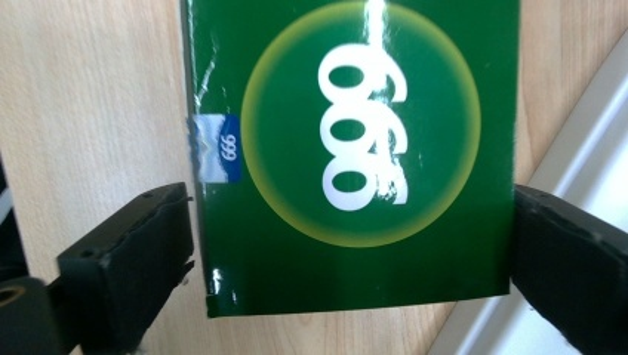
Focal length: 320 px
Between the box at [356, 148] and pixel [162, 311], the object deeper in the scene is pixel [162, 311].
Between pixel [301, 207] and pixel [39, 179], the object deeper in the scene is pixel [39, 179].
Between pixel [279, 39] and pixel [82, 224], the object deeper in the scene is pixel [82, 224].
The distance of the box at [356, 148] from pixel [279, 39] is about 2.9 centimetres.
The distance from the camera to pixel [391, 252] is 7.6 centimetres.
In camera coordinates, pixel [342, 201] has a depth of 7.3 centimetres.
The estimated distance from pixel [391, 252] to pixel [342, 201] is 1.7 centimetres.
